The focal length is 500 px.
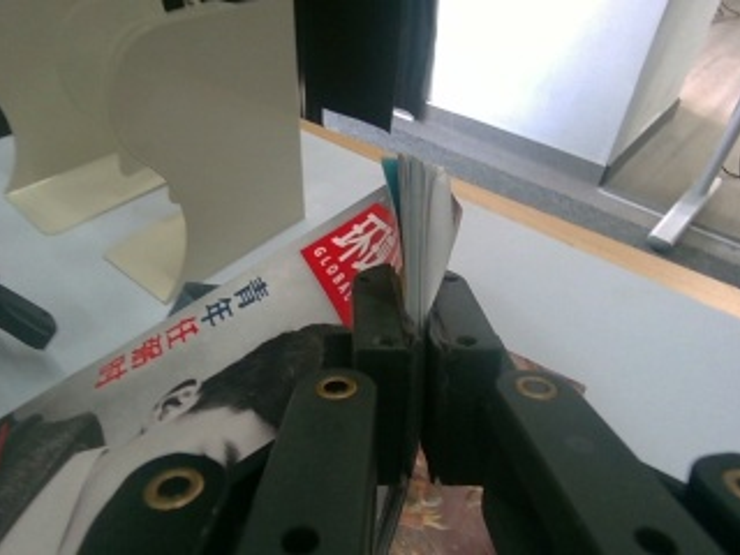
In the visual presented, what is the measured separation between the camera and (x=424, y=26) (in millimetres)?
1717

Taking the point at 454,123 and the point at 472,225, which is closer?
the point at 472,225

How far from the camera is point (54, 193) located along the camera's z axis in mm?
434

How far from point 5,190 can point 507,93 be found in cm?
163.8

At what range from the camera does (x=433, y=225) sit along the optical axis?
9.4 centimetres

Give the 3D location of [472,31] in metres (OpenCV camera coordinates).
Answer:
(0.346, -0.831, 1.695)

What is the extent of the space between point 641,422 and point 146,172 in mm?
441

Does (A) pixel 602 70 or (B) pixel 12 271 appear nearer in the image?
(B) pixel 12 271

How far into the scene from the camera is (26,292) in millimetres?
342

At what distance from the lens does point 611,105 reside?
5.163 feet

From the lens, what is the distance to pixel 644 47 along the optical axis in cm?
144.1

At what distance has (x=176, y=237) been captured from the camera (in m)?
0.39

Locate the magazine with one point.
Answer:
(218, 348)

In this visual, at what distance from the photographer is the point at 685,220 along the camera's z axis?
5.020ft

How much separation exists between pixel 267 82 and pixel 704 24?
2067 millimetres

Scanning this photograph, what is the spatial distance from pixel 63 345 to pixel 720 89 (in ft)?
9.74

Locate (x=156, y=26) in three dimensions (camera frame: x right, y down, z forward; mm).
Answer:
(-107, -126, 248)

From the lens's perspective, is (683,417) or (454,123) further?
(454,123)
